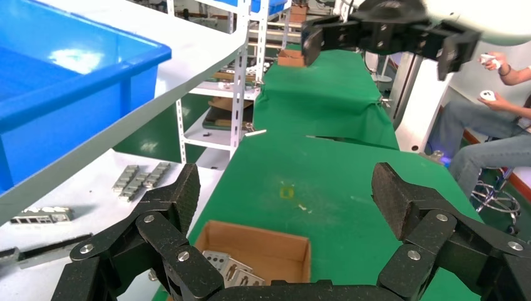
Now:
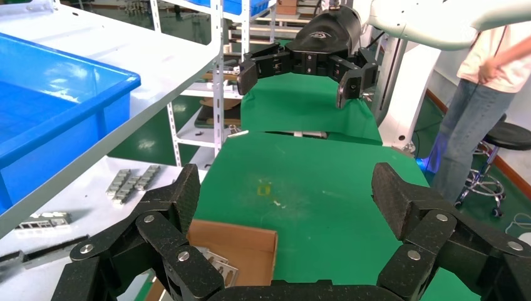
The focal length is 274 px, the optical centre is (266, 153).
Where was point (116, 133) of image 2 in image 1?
[140, 113]
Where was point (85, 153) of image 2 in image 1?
[104, 130]
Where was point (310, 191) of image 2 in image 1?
[338, 196]
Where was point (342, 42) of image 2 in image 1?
[419, 13]
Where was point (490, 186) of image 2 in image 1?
[505, 202]
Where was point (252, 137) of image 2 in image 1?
[270, 137]
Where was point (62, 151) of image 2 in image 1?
[79, 124]
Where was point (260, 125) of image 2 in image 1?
[275, 127]
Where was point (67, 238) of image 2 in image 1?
[69, 236]
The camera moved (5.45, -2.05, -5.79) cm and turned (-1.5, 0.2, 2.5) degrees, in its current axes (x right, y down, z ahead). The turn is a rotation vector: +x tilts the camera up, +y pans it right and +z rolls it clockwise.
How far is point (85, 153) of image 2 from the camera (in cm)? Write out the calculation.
Match in image 1: (104, 130)
Lens distortion: small
Corrected for the turn = (104, 130) rotated by (1.5, -0.2, -2.5) degrees = (101, 130)
Disparity in y = 130 - 153 = -23 px
Pixels from centre = 130 - 153 = -23 px
Depth = (focal length * move down - pixels from centre * move ahead) / disparity = (274 * (-2.05) - (-23) * (-5.79)) / (-23) = (-561.7 - 133.17) / (-23) = -694.87 / (-23) = 30.2 cm
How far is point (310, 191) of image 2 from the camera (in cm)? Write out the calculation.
Match in image 1: (338, 196)
Lens distortion: small
Corrected for the turn = (338, 196) rotated by (1.5, -0.2, -2.5) degrees = (338, 186)
Disparity in x = 338 - 310 = 28 px
Pixels from centre = 338 - 266 = 72 px
Depth = (focal length * move right - pixels from centre * move ahead) / disparity = (274 * 5.45 - 72 * (-5.79)) / 28 = (1493.3 - (-416.88)) / 28 = 1910.18 / 28 = 68.2 cm
